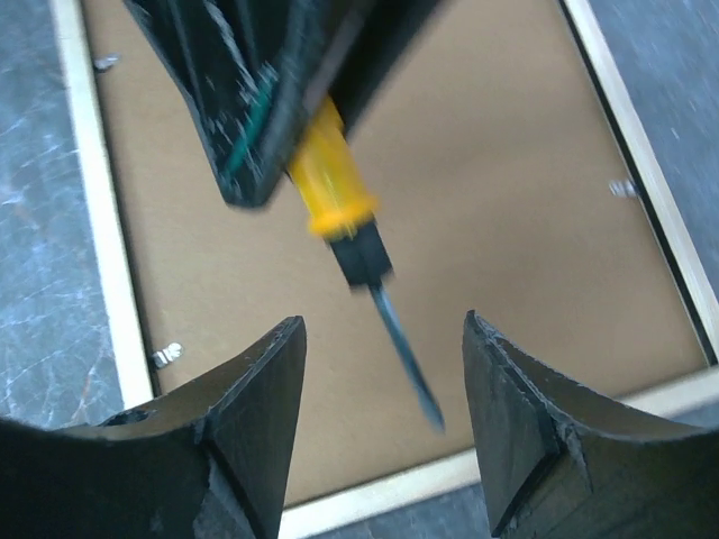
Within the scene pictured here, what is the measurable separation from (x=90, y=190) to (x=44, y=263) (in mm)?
55

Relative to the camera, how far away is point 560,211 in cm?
29.2

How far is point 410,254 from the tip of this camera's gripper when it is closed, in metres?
0.142

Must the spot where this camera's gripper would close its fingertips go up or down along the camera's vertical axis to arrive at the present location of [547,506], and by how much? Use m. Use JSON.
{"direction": "down", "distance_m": 0.017}

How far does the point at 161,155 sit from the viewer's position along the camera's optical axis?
302 millimetres

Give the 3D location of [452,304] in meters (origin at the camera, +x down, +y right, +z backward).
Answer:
(0.021, 0.054, -0.281)

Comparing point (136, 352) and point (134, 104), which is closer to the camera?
point (136, 352)

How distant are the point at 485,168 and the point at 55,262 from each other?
26.7 centimetres

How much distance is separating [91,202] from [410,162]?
188mm

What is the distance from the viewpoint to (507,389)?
0.091m

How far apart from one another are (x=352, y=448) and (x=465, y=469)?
6.2 centimetres

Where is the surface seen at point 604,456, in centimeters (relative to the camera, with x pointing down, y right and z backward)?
(2.0, 2.6, -5.0)

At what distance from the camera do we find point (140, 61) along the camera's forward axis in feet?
1.039

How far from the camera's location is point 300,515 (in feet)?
0.822

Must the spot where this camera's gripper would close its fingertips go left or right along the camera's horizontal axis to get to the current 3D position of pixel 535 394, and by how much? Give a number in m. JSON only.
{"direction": "right", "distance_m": 0.023}

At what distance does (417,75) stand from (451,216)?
0.097m

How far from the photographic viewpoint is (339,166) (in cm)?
11.4

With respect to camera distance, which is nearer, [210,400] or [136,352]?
[210,400]

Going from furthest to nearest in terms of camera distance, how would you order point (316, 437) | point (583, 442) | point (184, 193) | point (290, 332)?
point (184, 193), point (316, 437), point (290, 332), point (583, 442)

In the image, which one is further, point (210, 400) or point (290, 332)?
point (290, 332)

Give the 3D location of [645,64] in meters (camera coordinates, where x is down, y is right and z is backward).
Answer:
(-0.143, 0.199, -0.325)

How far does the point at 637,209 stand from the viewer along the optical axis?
29.2cm

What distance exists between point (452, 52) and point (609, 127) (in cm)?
11.4

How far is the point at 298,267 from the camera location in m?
0.286

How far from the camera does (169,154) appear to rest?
0.302m

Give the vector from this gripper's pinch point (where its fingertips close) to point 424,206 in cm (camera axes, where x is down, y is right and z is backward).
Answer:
(-5.6, 3.2, -14.4)

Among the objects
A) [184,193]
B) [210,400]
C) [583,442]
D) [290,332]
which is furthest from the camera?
[184,193]
